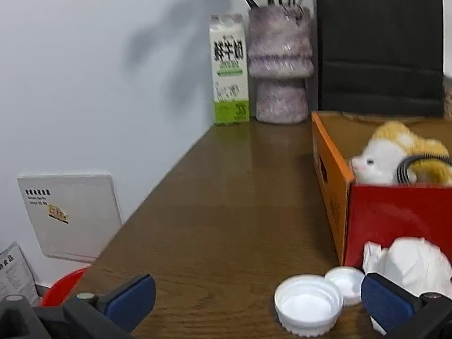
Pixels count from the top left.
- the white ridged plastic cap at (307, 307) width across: 4.1 cm.
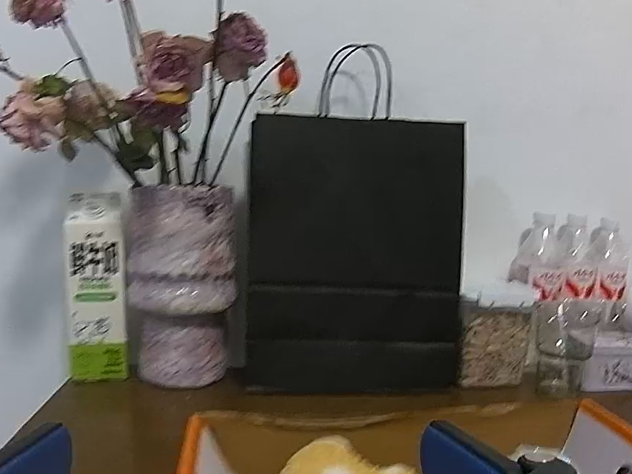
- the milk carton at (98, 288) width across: 7.3 cm.
